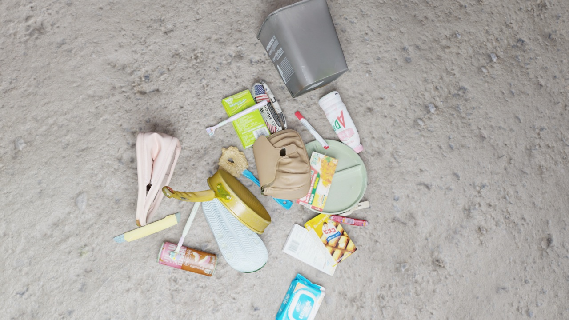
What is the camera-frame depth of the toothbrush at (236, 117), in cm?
114.4
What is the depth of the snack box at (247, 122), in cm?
117.8
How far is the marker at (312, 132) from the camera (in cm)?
120.4
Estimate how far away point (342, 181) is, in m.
1.16
